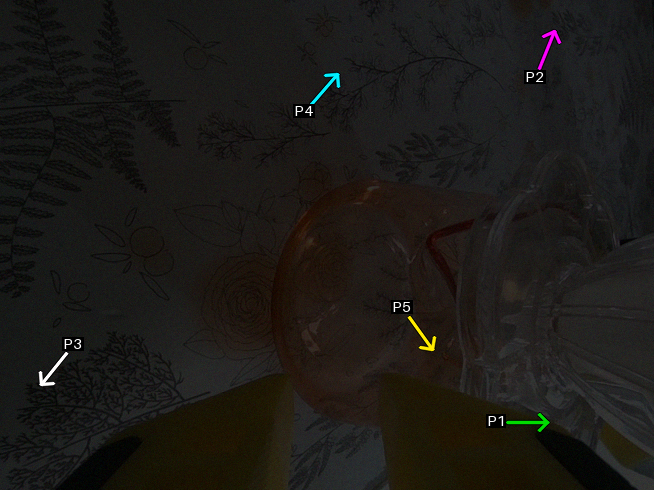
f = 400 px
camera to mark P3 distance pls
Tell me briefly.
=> Maybe 11.3cm.
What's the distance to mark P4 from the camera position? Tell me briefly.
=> Roughly 17.9cm.
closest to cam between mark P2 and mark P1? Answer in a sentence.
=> That would be mark P1.
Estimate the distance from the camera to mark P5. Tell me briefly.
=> 22.2cm from the camera.
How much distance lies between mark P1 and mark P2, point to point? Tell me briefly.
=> Around 35.2cm.
